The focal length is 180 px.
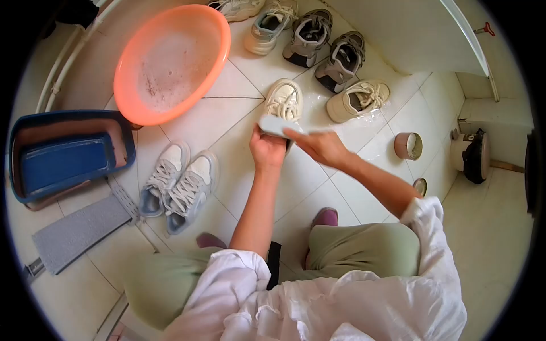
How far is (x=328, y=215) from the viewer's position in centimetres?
50.4

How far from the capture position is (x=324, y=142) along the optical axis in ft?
1.124

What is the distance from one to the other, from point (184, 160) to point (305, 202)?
14.98 inches

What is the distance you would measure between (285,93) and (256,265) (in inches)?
15.64

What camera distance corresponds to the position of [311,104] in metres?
0.467

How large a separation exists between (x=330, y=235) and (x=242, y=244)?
19.0 centimetres

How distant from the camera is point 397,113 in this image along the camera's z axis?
50.3cm

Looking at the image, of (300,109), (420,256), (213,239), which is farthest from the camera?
(213,239)

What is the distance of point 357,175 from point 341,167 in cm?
4.1

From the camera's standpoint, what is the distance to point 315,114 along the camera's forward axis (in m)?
0.479

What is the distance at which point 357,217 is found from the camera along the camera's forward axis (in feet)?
1.849

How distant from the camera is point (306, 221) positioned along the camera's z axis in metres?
0.525

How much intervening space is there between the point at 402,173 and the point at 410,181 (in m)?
0.066

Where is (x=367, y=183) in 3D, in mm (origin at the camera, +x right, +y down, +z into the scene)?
(202, 21, 330)

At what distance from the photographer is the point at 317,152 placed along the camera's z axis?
1.140 feet

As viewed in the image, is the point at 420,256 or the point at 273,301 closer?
the point at 420,256

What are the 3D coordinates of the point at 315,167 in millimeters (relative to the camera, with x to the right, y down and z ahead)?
(133, -19, 519)

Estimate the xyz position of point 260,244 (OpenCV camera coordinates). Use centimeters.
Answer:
(-2.3, 13.6, 32.0)

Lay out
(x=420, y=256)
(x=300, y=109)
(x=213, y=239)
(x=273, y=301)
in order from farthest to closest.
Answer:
(x=213, y=239) > (x=300, y=109) > (x=273, y=301) > (x=420, y=256)

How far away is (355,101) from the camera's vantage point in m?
0.428

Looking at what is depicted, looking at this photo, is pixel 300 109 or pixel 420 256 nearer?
pixel 420 256

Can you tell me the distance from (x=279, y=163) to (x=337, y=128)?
0.251m
